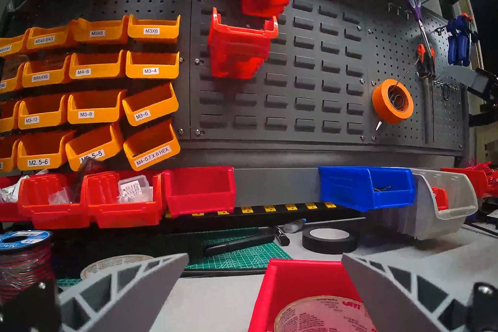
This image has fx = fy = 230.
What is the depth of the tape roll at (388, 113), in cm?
58.8
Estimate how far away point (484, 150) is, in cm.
89.3
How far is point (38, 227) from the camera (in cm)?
27.3
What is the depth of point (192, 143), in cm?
48.8
